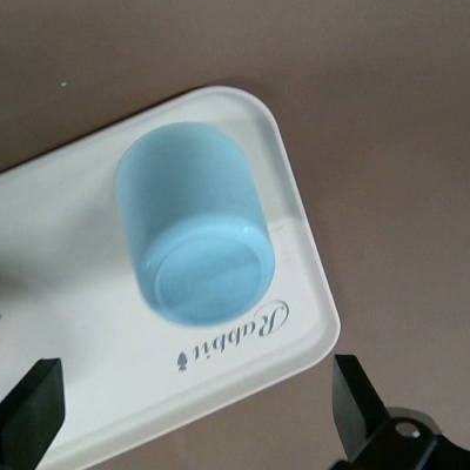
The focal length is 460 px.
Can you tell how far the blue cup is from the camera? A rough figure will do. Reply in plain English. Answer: The depth of the blue cup is 170 mm.
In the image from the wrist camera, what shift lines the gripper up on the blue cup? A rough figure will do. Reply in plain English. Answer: To line the gripper up with the blue cup, it should move 1 mm left and 45 mm up.
